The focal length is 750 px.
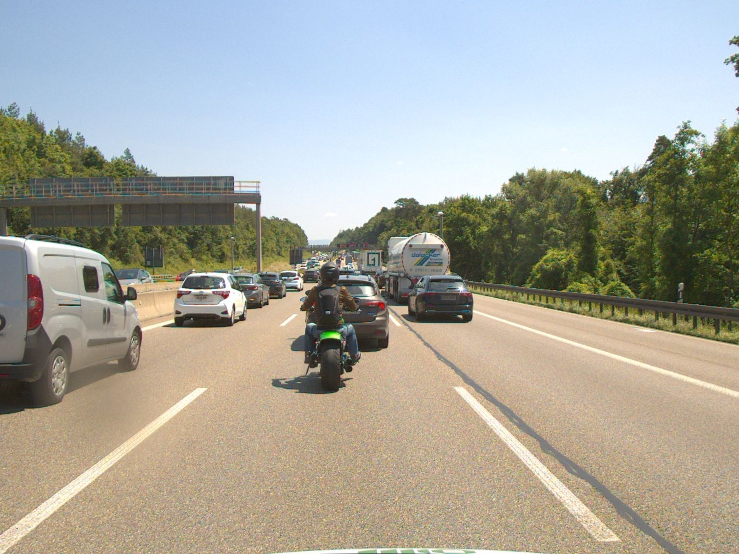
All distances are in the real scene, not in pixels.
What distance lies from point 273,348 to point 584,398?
25.1ft

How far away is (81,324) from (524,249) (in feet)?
235

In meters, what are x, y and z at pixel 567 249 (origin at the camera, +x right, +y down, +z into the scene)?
(18.32, -2.43, 68.82)

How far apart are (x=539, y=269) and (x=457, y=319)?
43772 mm

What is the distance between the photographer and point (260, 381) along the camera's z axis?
1080 cm

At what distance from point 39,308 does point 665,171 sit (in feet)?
136

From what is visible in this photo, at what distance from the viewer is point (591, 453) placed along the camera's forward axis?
6346 mm

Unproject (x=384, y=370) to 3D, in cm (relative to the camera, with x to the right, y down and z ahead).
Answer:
(24, 144, 1209)

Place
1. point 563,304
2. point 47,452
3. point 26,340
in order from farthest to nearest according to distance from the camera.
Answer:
point 563,304 > point 26,340 > point 47,452

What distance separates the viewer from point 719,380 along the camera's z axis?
11.1 m

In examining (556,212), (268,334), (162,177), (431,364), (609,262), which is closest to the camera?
(431,364)

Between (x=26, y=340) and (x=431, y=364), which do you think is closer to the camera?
(x=26, y=340)

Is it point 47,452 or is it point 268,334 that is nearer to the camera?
point 47,452

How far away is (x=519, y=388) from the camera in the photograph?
10145 millimetres

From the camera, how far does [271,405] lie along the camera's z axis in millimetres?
8796

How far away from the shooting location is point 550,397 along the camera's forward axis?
950 cm

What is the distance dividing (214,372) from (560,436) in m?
6.17

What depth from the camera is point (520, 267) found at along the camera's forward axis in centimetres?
7844

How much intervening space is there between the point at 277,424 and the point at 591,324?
17548 mm

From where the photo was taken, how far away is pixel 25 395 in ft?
29.6

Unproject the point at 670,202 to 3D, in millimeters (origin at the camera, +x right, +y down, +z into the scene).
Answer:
(18241, -4279, 44984)

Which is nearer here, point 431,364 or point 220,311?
point 431,364

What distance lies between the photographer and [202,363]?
12724 millimetres
